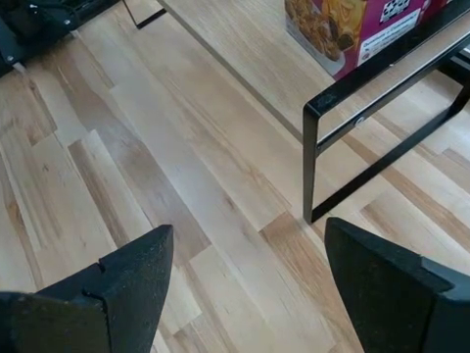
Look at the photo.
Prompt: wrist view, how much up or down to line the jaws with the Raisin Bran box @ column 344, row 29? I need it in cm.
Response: up 6.9

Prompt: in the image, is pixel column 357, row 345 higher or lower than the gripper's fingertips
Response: lower

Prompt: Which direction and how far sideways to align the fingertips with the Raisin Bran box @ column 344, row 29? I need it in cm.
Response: right 5.4

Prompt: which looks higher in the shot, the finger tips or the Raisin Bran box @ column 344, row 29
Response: the Raisin Bran box @ column 344, row 29

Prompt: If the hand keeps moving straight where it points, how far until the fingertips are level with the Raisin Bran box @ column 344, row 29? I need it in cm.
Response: 8.4

